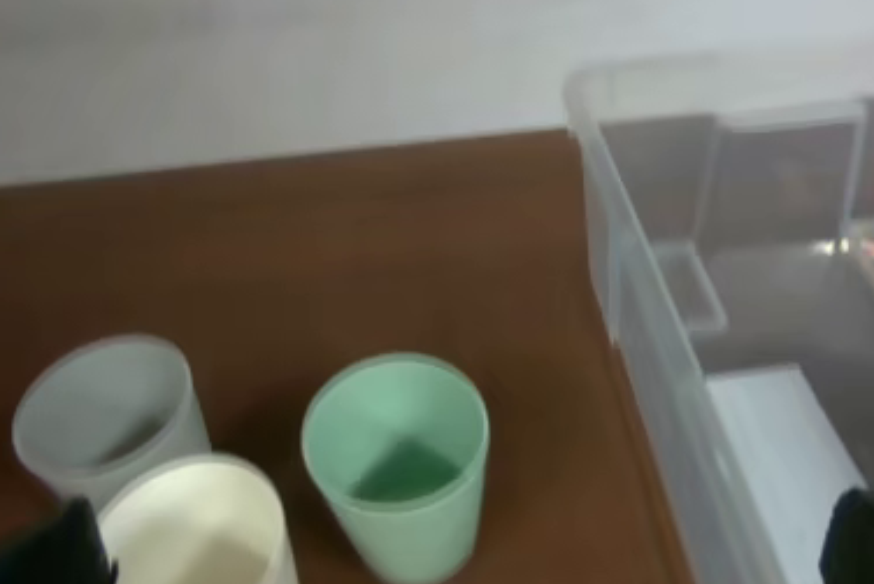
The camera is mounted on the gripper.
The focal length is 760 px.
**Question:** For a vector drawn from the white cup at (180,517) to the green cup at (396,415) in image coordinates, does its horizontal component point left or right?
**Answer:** right

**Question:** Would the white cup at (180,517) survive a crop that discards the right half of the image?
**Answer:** yes

